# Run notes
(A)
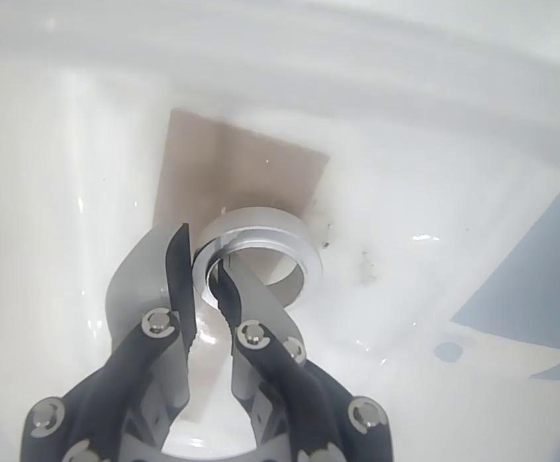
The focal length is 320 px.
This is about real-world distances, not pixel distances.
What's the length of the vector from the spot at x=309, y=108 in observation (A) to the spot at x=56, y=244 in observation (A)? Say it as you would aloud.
thirteen centimetres
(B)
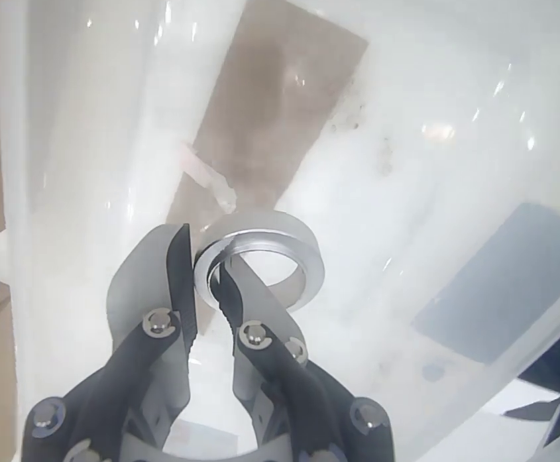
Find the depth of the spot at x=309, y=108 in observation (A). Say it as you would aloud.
twelve centimetres
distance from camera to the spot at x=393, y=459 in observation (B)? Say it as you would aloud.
seven centimetres
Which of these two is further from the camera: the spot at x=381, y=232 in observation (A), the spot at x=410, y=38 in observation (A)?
the spot at x=381, y=232 in observation (A)
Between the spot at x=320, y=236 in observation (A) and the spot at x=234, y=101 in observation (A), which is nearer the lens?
the spot at x=234, y=101 in observation (A)
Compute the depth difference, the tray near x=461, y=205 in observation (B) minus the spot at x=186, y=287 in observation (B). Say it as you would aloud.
nine centimetres
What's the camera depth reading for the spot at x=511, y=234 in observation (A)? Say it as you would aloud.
fifteen centimetres
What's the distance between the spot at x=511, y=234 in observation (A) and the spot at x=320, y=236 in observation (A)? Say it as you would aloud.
eight centimetres
